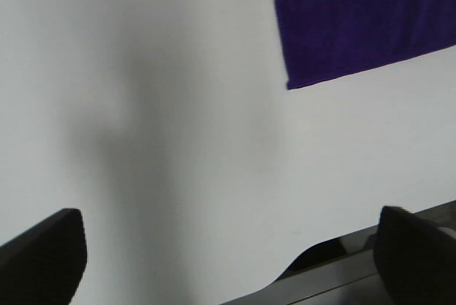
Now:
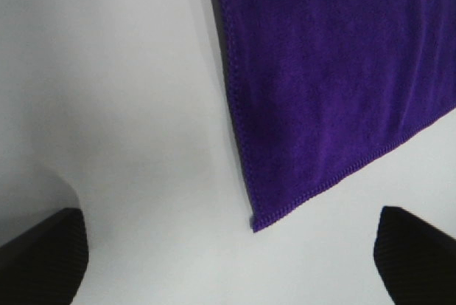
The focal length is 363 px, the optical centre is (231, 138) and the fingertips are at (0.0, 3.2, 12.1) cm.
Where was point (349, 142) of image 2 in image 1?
[363, 48]
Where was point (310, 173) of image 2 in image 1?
[330, 61]
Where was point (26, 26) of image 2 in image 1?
out of view
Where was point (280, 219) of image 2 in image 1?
[306, 86]
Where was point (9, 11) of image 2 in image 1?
out of view
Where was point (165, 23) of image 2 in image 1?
out of view
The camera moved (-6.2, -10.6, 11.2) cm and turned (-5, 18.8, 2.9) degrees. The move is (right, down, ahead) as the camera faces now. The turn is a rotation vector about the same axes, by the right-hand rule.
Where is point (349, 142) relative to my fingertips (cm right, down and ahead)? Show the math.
Same point in image 1: (363, 48)
Lens distortion: small
With the camera's turn undone = (363, 48) rotated by (5, -18.8, -2.9) degrees = (235, 16)
Parallax in y = 16 - 142 = -126 px
Pixels from centre = 16 - 138 = -122 px
Depth = (focal length × move down - pixels from centre × move ahead) / parallax = (363 × (-10.6) - (-122) × 11.2) / (-126) = (-3847.8 - (-1366.4)) / (-126) = -2481.4 / (-126) = 19.7 cm
Right of the camera = (x - centre x) × depth / focal length = (349 - 231) × 19.7 / 363 = 6.4 cm
Down from the camera = (y - centre y) × depth / focal length = (142 - 138) × 19.7 / 363 = 0.2 cm
From the fingertips = (right, down, depth) - fingertips = (6.4, 0.2, 19.7) - (0.0, 3.2, 12.1) = (6.4, -3.0, 7.6) cm
Is that point where the fingertips would close? no
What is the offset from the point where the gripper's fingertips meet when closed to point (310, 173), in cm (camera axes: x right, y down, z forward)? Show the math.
Same point in image 1: (330, 61)
Lens distortion: small
With the camera's turn undone = (330, 61) rotated by (5, -18.8, -2.9) degrees = (205, 28)
Parallax in y = 28 - 173 = -145 px
Pixels from centre = 28 - 138 = -110 px
Depth = (focal length × move down - pixels from centre × move ahead) / parallax = (363 × (-10.6) - (-110) × 11.2) / (-145) = (-3847.8 - (-1232)) / (-145) = -2615.8 / (-145) = 18.0 cm
Right of the camera = (x - centre x) × depth / focal length = (310 - 231) × 18.0 / 363 = 3.9 cm
Down from the camera = (y - centre y) × depth / focal length = (173 - 138) × 18.0 / 363 = 1.7 cm
From the fingertips = (right, down, depth) - fingertips = (3.9, 1.7, 18.0) - (0.0, 3.2, 12.1) = (3.9, -1.5, 5.9) cm
Is that point where the fingertips would close? no
